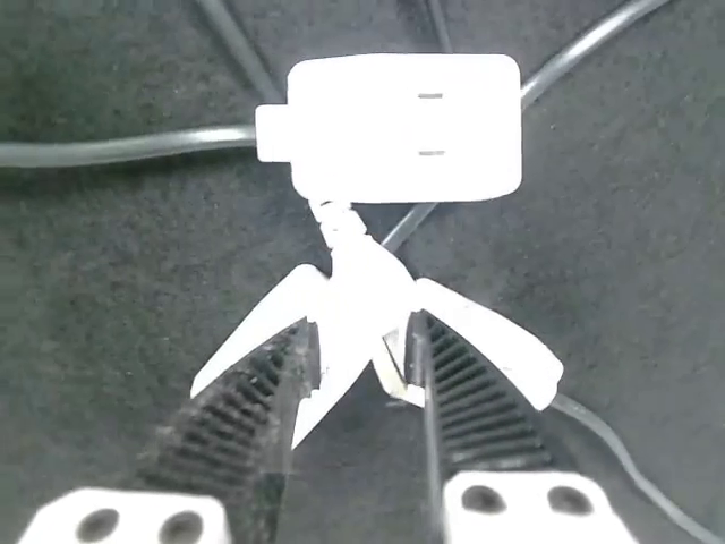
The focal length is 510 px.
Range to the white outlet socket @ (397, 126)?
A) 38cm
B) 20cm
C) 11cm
C) 11cm

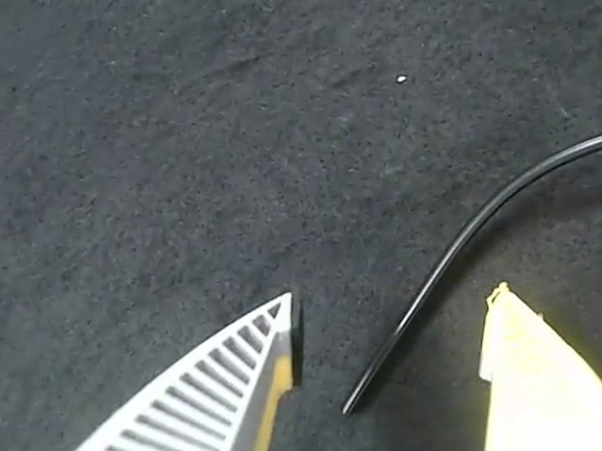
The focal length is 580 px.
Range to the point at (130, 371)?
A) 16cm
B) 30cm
A) 16cm

